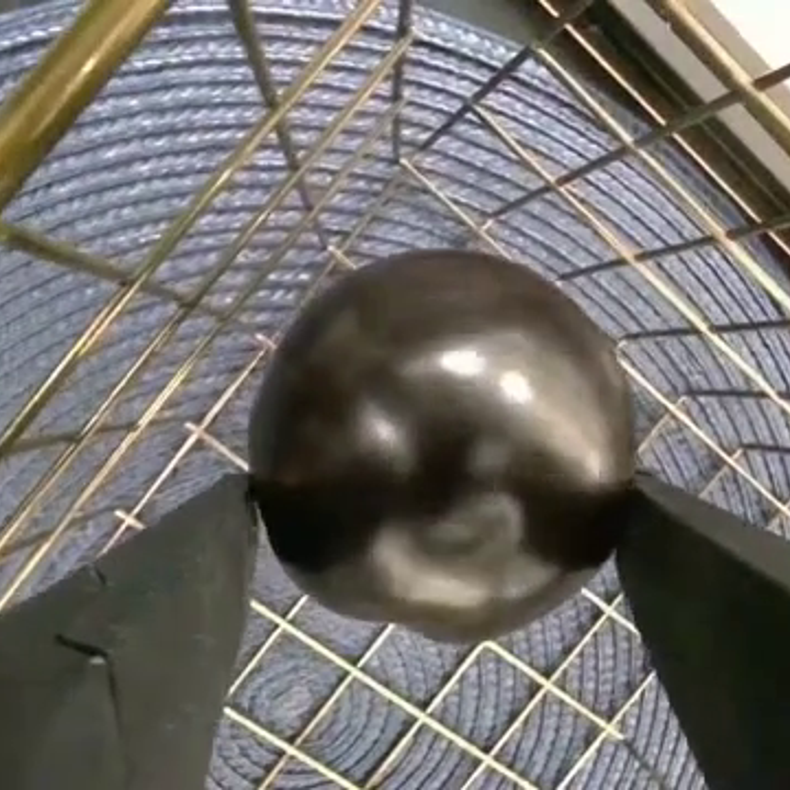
Measure the sideways offset of the dark shiny ball near [442, 446] from the jaws. Measure in mm. Format: JSON Use signs: + is right. -> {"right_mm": -3}
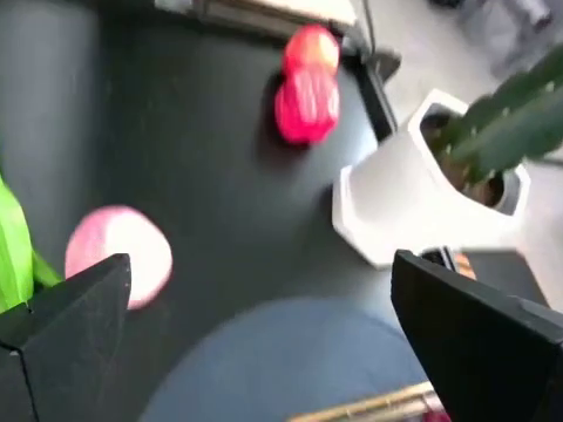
Measure the sideways offset of the peach near [147, 251] from the jaws. Measure in mm. Format: JSON Use signs: + is right. -> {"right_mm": -71}
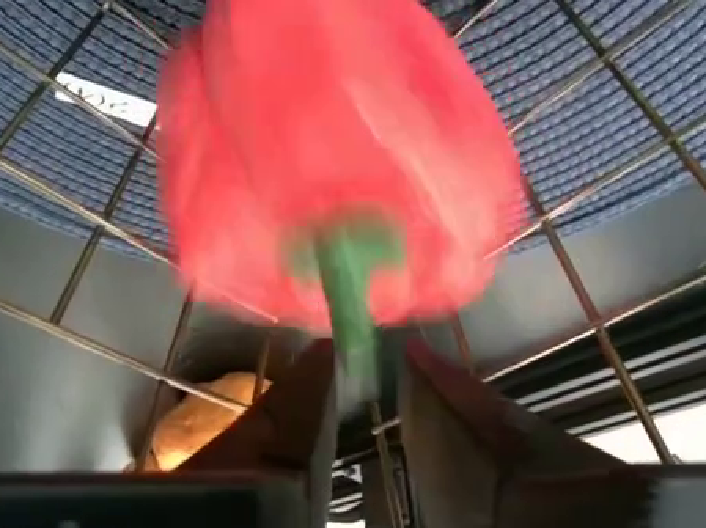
Measure the sideways offset of the red pepper near [332, 175] from the jaws. Measure in mm. Format: JSON Count right as positive. -> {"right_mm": -10}
